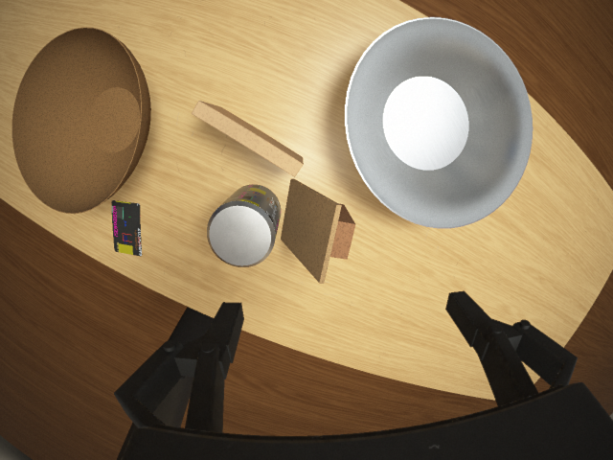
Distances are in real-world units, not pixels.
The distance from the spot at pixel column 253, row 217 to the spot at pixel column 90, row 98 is 32.4cm.
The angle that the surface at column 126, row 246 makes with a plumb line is 90°.
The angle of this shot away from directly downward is 18°.
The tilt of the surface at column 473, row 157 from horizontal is 37°.
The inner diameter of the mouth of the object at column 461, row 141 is 25.2cm.
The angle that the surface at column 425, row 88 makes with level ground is 0°.
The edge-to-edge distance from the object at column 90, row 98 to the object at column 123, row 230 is 5.7cm.
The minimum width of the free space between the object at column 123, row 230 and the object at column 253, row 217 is 14.0cm.
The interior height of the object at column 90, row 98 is 10.9cm.
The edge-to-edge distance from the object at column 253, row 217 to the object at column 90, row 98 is 10.5cm.
